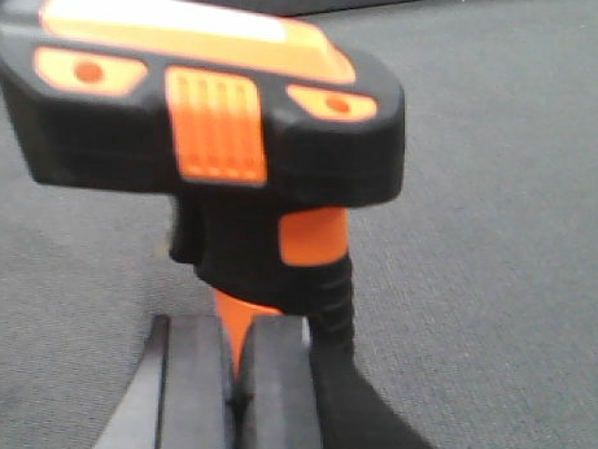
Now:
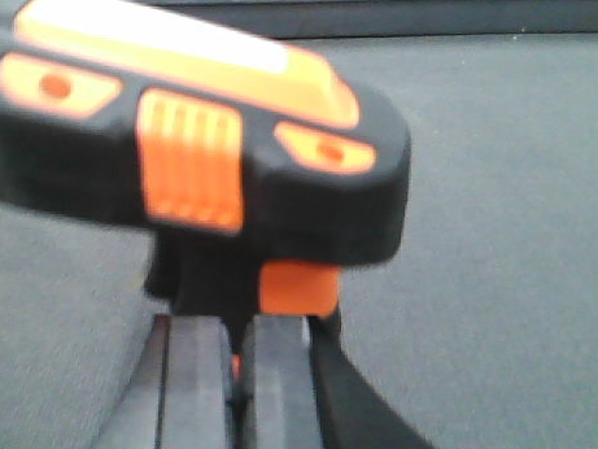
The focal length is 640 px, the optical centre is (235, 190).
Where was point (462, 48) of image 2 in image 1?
[414, 14]
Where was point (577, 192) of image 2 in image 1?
[539, 136]
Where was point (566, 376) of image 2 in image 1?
[550, 300]
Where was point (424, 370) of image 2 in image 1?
[422, 311]
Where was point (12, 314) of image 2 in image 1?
[22, 310]
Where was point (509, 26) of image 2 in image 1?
out of view
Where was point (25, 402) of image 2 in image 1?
[51, 388]
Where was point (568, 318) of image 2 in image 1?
[546, 249]
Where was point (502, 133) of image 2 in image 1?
[463, 89]
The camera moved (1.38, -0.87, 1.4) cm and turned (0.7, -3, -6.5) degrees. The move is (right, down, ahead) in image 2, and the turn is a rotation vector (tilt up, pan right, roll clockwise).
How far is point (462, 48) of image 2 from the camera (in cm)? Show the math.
Same point in image 1: (414, 14)
Lens distortion: small
Corrected for the turn = (414, 14) rotated by (-0.7, 3, 6.5) degrees = (469, 43)
Shift in x = 469 - 462 = 7 px, too small to triangulate
Depth by eye ~ 71.0 cm
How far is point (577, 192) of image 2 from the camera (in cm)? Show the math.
Same point in image 1: (539, 136)
Lens distortion: small
Corrected for the turn = (539, 136) rotated by (-0.7, 3, 6.5) degrees = (585, 180)
Shift in y = 180 - 192 = -12 px
Pixels from centre = 180 - 190 = -10 px
Depth = (focal length * move down - pixels from centre * move ahead) / shift = (640 * (-0.87) - (-10) * 1.4) / (-12) = (-556.8 - (-14)) / (-12) = -542.8 / (-12) = 45.2 cm
